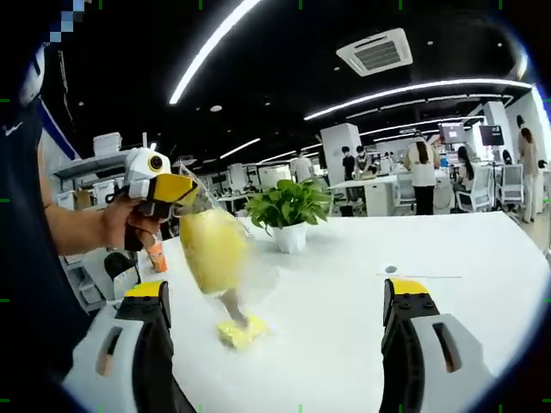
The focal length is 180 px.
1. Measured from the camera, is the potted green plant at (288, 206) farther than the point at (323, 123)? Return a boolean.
False
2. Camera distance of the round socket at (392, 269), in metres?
Somewhere near 0.453 m.
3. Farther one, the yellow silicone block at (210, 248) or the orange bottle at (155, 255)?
It would be the orange bottle.
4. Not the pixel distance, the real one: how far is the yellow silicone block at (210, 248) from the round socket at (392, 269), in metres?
Looks like 0.550 m.
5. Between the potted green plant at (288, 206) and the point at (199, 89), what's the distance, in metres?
I'd say 2.762 m.
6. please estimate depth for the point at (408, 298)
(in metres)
Estimated at 0.067 m.
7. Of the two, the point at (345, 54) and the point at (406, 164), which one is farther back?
Looks like the point at (406, 164).
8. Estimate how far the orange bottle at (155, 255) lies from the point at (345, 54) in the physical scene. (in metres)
They're about 2.603 m apart.
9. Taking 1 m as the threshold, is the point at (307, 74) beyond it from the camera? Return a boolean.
True
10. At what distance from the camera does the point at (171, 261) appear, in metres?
Depth: 0.881 m.
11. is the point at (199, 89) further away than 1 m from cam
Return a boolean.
True
